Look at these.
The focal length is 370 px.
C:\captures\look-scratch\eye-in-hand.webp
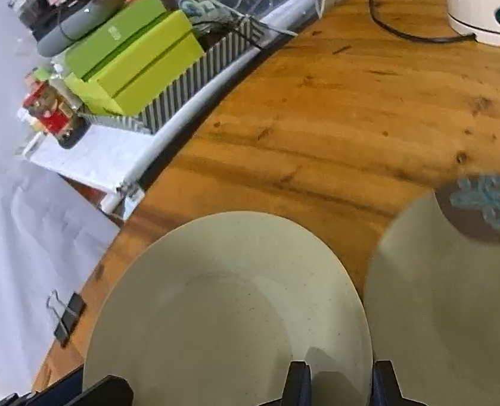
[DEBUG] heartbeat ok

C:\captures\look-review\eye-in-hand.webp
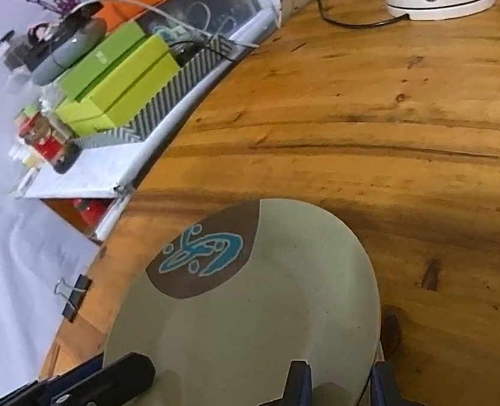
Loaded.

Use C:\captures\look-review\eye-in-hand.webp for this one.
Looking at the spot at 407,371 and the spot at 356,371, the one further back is the spot at 407,371.
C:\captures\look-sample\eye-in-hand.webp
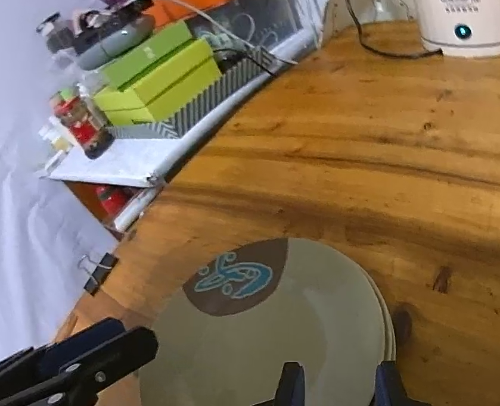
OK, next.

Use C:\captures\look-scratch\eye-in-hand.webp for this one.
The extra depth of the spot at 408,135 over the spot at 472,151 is 4 centimetres.
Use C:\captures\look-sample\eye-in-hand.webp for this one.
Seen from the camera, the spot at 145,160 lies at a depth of 55 centimetres.
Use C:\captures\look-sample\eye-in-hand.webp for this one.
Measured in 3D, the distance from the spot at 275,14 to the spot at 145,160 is 40 centimetres.
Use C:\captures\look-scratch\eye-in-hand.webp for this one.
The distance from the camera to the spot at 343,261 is 21 centimetres.
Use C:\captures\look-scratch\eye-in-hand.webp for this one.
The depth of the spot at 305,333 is 13 centimetres.
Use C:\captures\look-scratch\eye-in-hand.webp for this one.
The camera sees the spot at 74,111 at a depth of 64 centimetres.
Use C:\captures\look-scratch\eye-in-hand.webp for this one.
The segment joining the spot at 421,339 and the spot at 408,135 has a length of 16 centimetres.
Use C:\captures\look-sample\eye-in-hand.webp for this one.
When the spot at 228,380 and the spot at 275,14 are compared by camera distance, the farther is the spot at 275,14.
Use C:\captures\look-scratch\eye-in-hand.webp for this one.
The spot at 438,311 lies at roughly 16 centimetres from the camera.
